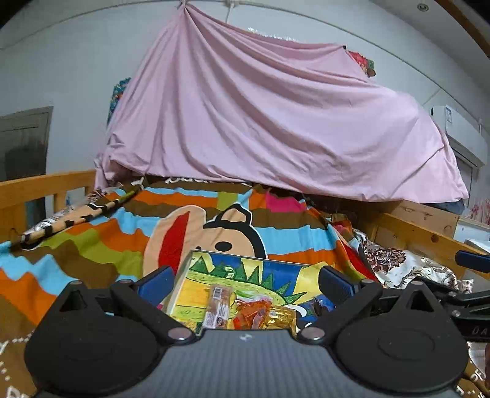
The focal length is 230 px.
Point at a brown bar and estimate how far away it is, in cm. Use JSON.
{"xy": [218, 306], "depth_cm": 37.3}
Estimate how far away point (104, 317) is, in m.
0.059
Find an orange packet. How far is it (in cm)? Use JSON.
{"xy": [252, 315], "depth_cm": 36.6}
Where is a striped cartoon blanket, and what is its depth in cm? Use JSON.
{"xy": [107, 232], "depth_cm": 46.1}
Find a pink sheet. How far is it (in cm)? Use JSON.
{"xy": [260, 122], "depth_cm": 81.3}
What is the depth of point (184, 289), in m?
0.440
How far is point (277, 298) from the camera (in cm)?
46.2
